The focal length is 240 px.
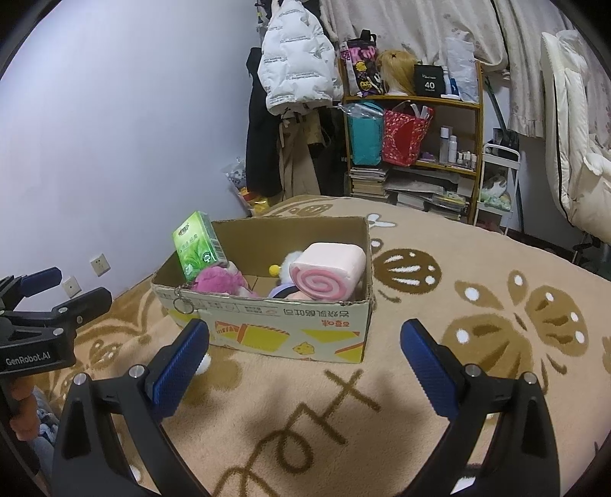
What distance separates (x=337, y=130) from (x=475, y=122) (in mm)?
799

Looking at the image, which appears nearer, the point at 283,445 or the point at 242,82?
the point at 283,445

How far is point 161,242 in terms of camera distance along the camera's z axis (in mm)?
1087

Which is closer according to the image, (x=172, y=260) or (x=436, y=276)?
(x=172, y=260)

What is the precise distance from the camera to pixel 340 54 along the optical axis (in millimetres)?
839

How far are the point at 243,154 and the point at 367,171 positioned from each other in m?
0.726

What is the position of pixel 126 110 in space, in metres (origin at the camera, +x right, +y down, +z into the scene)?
(-0.828, -0.665, 0.702)

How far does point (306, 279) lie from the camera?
0.262 m

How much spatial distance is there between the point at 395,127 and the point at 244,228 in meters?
0.903

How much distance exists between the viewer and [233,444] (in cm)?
17.3

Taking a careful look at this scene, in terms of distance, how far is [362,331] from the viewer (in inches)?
8.05

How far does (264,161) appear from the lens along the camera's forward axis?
3.703 feet

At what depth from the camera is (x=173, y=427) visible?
18.0 cm

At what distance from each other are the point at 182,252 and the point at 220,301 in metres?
0.099

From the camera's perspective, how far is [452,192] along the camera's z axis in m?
1.003

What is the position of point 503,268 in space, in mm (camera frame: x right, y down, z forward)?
(369, 28, 321)

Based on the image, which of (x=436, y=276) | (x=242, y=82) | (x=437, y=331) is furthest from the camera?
(x=242, y=82)

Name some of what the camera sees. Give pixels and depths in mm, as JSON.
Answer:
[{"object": "cardboard box", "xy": [290, 328], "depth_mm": 217}, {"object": "green tissue pack", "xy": [196, 244], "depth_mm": 255}, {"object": "magenta plush", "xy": [220, 283], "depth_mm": 231}, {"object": "pink swirl-roll plush", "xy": [326, 278], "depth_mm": 246}]
